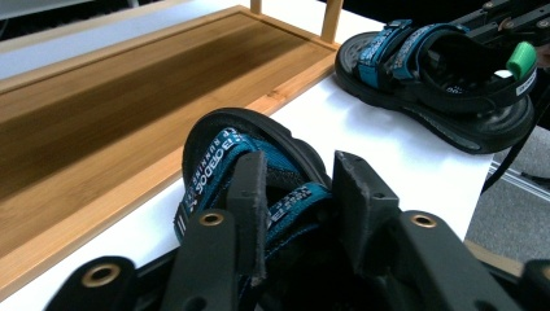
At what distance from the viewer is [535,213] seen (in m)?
1.093

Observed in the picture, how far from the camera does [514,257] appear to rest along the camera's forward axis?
0.961 m

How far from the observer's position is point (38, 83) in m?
0.291

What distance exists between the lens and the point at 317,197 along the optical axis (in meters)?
0.096

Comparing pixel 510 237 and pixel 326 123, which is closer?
pixel 326 123

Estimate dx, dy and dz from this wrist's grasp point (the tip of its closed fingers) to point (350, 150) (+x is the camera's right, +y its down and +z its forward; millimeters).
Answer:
(61, -12, 148)

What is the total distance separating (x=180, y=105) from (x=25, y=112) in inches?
5.53

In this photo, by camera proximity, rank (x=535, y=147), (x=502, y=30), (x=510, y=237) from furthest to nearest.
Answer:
1. (x=535, y=147)
2. (x=510, y=237)
3. (x=502, y=30)

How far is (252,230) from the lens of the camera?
0.075m

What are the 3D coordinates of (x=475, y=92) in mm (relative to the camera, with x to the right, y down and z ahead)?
(176, -56, 245)

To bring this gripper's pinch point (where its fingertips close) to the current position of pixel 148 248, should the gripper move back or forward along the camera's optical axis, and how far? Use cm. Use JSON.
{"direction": "forward", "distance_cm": 7.2}

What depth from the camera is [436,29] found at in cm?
24.6

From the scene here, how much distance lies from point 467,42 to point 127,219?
31.2 cm

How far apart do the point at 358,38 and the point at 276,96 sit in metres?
0.131

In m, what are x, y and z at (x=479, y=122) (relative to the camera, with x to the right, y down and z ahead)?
(0.192, -0.031, 0.263)

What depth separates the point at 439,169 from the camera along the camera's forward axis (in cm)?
25.4

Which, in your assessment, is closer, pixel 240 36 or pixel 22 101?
pixel 22 101

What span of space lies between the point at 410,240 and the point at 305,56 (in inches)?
13.37

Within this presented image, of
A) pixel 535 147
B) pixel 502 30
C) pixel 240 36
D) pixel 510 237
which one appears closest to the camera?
pixel 502 30

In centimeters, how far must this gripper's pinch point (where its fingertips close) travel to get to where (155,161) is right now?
15.9

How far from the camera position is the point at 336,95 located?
1.056 ft

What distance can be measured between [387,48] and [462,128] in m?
0.105

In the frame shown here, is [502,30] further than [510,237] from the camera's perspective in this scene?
No

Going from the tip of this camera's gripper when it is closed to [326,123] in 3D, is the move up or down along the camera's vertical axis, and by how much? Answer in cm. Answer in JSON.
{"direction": "up", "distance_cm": 4.0}

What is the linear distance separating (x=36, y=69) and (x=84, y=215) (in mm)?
225

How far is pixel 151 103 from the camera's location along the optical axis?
282mm

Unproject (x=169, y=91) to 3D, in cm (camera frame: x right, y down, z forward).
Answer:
(-11.2, -6.8, 29.7)
